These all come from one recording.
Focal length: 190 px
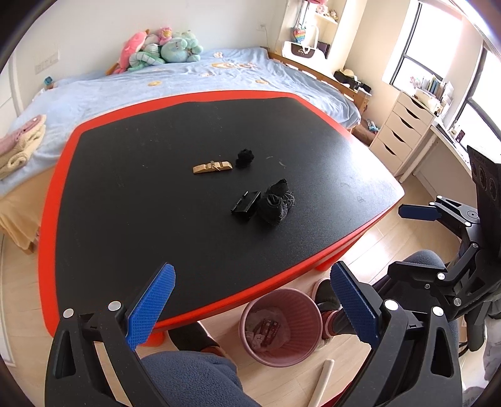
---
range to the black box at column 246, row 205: 24.0 centimeters
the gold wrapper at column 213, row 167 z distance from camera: 27.7 centimeters
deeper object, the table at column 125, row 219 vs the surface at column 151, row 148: The surface at column 151, row 148
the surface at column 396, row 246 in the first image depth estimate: 88.6 centimeters
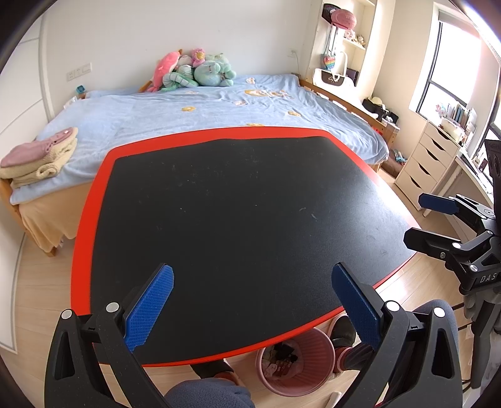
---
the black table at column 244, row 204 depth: 33.4 centimeters
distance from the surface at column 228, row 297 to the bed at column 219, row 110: 81.8 centimeters
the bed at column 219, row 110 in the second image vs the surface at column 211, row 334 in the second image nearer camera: The surface at column 211, row 334 in the second image
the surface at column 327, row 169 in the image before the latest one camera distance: 34.0 centimeters
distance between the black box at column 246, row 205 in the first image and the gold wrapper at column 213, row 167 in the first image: 8.7 centimeters
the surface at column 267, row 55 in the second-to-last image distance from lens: 124.3 centimeters
